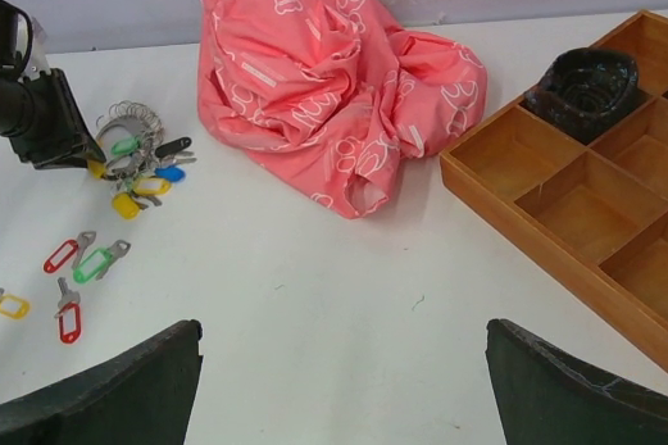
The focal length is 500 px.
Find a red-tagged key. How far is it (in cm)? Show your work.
Pixel: (63, 254)
Edges: (45, 271), (75, 241)
Size in pixels = sqrt((75 - 45)^2 + (271 - 241)^2) = 42 px
True size: about 4.7 cm
Distance from the camera = focal length * true size / size in pixels = 500 * 4.7 / 42 = 56.0 cm
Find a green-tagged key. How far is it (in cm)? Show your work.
Pixel: (100, 258)
Edges: (77, 282), (108, 250)
Size in pixels = sqrt((108 - 77)^2 + (282 - 250)^2) = 45 px
True size: about 4.8 cm
Distance from the camera = focal length * true size / size in pixels = 500 * 4.8 / 45 = 53.3 cm
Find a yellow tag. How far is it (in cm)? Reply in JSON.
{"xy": [151, 186], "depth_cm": 60.5}
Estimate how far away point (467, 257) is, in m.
0.450
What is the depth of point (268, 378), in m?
0.437
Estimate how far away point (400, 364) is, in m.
0.415
